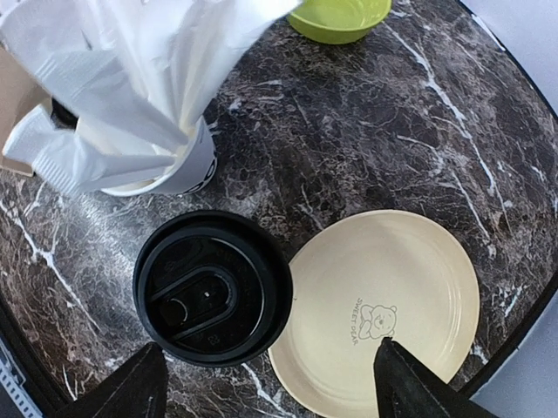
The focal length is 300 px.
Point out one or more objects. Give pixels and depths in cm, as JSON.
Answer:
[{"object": "lid", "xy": [211, 288], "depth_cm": 14.4}]

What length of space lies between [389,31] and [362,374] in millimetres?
357

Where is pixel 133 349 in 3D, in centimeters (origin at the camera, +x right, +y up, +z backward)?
(-14.0, -14.3, -26.0)

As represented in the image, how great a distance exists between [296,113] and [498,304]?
29.6cm

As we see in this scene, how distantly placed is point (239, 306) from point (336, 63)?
25.0cm

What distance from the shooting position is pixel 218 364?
0.14 meters

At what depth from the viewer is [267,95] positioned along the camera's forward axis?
273 mm

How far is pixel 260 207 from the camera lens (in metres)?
0.27

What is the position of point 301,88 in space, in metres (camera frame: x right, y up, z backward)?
(0.029, 0.117, -0.272)

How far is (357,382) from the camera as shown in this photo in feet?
0.80

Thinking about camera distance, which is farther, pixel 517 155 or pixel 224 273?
pixel 517 155

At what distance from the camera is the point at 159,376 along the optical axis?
0.299 feet

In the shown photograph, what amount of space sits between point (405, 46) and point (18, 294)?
21.39 inches

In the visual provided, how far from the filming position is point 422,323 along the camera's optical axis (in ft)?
0.80

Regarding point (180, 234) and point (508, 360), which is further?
point (508, 360)

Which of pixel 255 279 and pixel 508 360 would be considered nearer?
pixel 255 279

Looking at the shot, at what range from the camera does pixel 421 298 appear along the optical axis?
24.7 cm

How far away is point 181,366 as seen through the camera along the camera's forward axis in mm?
258
